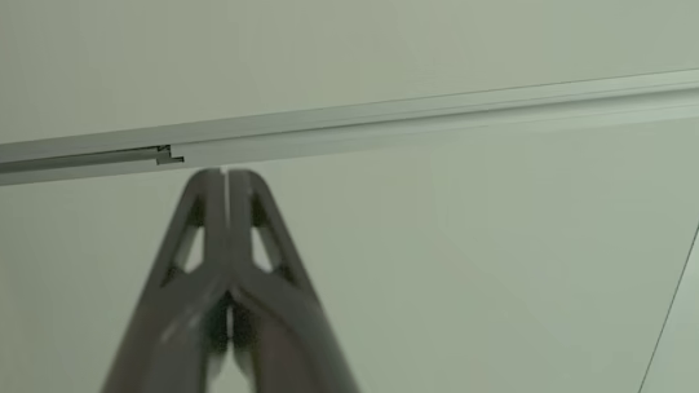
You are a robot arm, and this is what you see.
**Question:** The spot at (x=97, y=148) or the spot at (x=690, y=234): which one is nearer the camera? Tell me briefly.
**Answer:** Pretty sure it's the spot at (x=97, y=148).

**Question:** Is it the case that the spot at (x=483, y=318) is closer to the camera than the spot at (x=332, y=122)? Return a boolean.
**Answer:** false

**Question:** What distance is the spot at (x=552, y=202) from the camera at? Tell me briefly.
**Answer:** Maybe 38in.

**Question:** Can you measure the spot at (x=332, y=122) to the spot at (x=690, y=234)? Tell me briefly.
**Answer:** 24in or so.

**Question:** Roughly how far is the spot at (x=34, y=127) from the spot at (x=97, y=148) in the actual scene? Tell me briefly.
**Answer:** Roughly 3in in a straight line.

**Question:** How far is the spot at (x=694, y=246) from me, looking through this camera? Tell me briefly.
**Answer:** Close to 42in.

**Question:** Find the distance between the spot at (x=34, y=127) and the camera. Tell me briefly.
**Answer:** 27in from the camera.

